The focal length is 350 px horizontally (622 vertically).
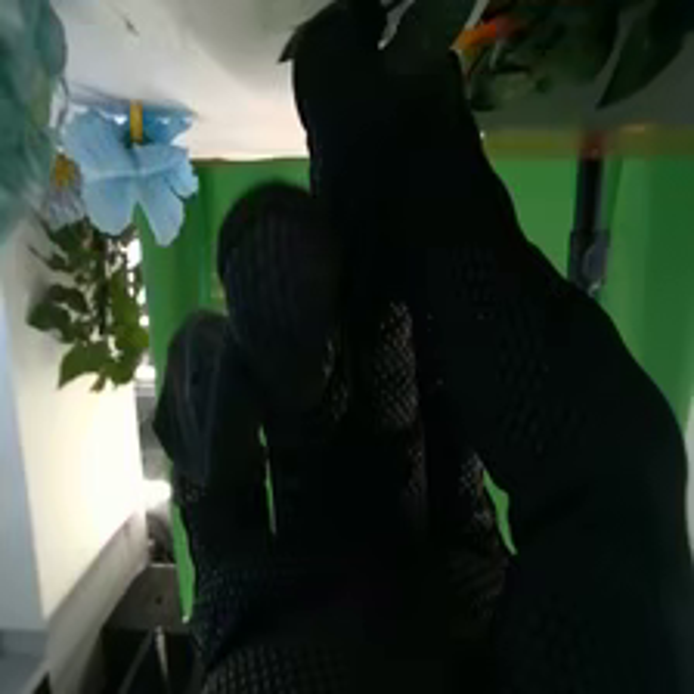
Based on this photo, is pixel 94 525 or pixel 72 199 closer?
pixel 72 199

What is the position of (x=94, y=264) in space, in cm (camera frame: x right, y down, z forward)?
(-173.2, -30.3, 235.1)

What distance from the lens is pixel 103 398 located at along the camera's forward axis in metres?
2.75

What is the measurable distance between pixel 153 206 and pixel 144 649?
10.440ft

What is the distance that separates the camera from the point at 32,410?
7.258 ft

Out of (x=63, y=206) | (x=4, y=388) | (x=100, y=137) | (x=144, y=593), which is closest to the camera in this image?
(x=100, y=137)

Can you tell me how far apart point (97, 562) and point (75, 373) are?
34.36 inches

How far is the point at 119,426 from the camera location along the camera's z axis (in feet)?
9.57

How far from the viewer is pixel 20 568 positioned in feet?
7.29

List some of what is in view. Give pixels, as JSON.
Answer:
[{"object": "fine mesh weave", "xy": [398, 373]}]

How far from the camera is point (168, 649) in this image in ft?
8.85

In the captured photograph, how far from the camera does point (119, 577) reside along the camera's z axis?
2.87 meters

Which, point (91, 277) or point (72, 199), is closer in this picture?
point (72, 199)

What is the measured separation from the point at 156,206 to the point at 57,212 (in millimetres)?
112

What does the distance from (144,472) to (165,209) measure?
362.7cm

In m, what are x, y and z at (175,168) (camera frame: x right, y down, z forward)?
(-0.077, -0.043, 0.153)

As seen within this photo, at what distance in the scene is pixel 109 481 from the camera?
110.54 inches

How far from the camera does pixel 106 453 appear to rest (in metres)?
2.79
